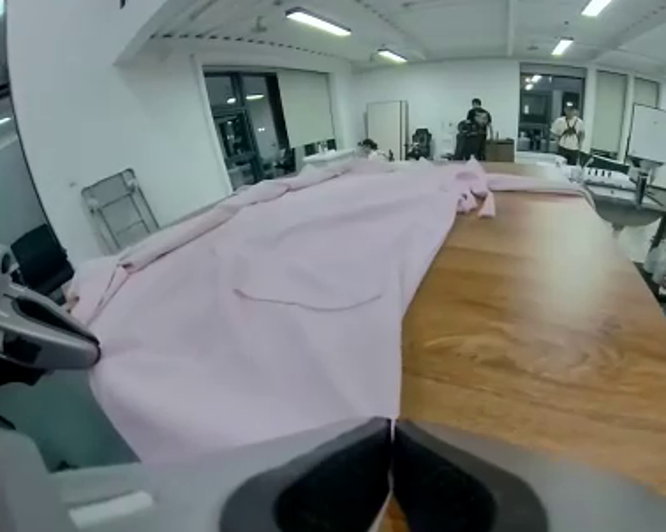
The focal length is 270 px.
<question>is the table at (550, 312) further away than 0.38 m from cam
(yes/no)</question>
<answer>no</answer>
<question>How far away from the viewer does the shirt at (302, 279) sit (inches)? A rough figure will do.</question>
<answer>Looks like 10 in.</answer>
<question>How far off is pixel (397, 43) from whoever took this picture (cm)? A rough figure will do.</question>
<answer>It's roughly 427 cm from the lens.</answer>
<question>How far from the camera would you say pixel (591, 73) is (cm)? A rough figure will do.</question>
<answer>It's 329 cm away.</answer>
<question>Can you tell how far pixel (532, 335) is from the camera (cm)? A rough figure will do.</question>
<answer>That's 15 cm.</answer>
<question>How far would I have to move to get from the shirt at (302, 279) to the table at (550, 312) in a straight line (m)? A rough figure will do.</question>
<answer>That's roughly 0.23 m.</answer>
